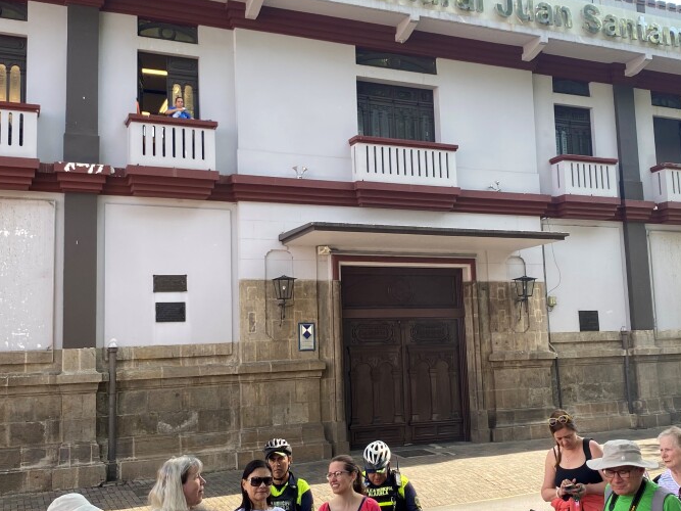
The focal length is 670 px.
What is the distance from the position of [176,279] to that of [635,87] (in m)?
12.7

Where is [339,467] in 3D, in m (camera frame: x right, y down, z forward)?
(0.00, 1.42, 4.49)

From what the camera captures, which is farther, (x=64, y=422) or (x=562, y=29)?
(x=562, y=29)

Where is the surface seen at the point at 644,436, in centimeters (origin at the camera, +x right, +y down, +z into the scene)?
(681, 406, 1463)

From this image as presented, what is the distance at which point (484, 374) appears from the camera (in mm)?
14790

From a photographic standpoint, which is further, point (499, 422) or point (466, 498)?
point (499, 422)

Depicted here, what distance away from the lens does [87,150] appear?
12.5 metres

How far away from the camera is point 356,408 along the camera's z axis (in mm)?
14034

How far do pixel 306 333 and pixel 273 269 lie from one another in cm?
144

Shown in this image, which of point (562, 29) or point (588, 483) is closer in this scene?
point (588, 483)

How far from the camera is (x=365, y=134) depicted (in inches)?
589

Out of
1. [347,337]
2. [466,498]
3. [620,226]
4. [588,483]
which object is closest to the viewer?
[588,483]

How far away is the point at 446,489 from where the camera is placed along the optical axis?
34.5ft

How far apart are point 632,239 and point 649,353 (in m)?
2.85

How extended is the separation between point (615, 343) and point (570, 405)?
2074 mm

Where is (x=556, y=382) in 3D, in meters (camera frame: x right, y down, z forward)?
(5.04, 2.96, 15.36)

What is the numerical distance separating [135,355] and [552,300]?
9.38 metres

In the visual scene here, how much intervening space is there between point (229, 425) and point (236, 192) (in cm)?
445

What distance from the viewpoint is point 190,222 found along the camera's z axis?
518 inches

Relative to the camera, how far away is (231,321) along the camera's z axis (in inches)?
517

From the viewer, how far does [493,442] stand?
1444cm

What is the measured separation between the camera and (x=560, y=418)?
522 cm

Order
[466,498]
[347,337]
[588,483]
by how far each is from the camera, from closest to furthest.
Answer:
[588,483] → [466,498] → [347,337]
